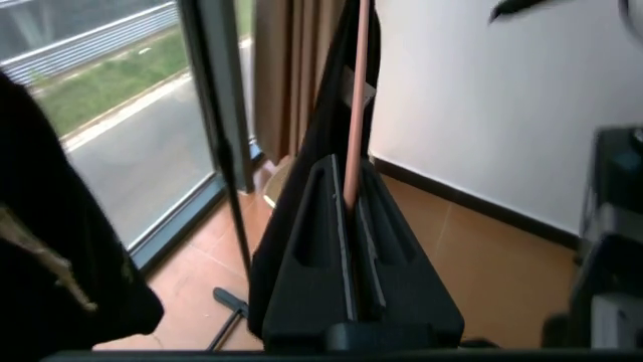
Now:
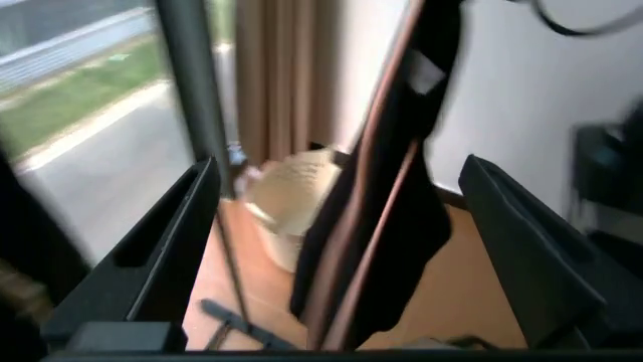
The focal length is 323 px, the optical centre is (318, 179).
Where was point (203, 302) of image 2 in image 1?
[215, 290]
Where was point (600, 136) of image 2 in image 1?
[626, 139]
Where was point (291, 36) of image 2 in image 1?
[311, 32]
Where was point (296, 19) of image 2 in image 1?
[316, 15]
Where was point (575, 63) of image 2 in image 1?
[602, 64]
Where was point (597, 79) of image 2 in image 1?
[626, 81]
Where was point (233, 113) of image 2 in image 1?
[251, 107]
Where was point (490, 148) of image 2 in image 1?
[509, 149]
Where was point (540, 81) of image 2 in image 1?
[564, 82]
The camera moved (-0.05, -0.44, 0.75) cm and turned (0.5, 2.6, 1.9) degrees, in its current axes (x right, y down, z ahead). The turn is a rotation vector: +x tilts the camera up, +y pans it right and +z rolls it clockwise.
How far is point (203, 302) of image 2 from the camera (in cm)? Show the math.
Same point in image 1: (215, 290)
Lens distortion: small
Corrected for the turn = (215, 290) rotated by (-0.5, -2.6, -1.9) degrees = (202, 299)
Shift in y = 299 - 302 = -3 px, too small to triangulate
Estimated depth ≈ 119.6 cm
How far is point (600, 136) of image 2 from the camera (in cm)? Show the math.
Same point in image 1: (626, 139)
Lens distortion: small
Corrected for the turn = (626, 139) rotated by (-0.5, -2.6, -1.9) degrees = (597, 134)
Shift in x = 597 - 600 = -3 px, too small to triangulate
Estimated depth ≈ 51.1 cm
